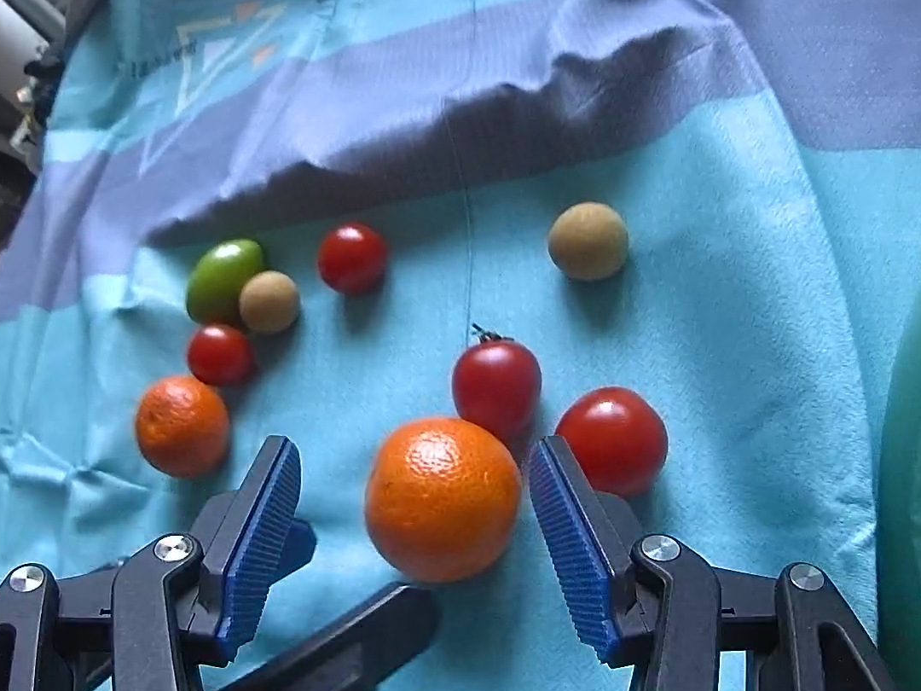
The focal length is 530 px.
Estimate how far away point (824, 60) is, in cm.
15.9
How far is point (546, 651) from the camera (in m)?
0.123
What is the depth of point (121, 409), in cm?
22.1
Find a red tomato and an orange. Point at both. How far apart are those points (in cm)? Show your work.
Red tomato: pixel (613, 432), depth: about 12.2 cm
Orange: pixel (443, 490), depth: about 11.8 cm
Gap in the image plane: about 4.4 cm
Depth gap = 12.2 - 11.8 = 0.4 cm
Distance = sqrt(gap in the image plane^2 + depth gap^2) = sqrt(4.4^2 + 0.4^2) = 4.4 cm
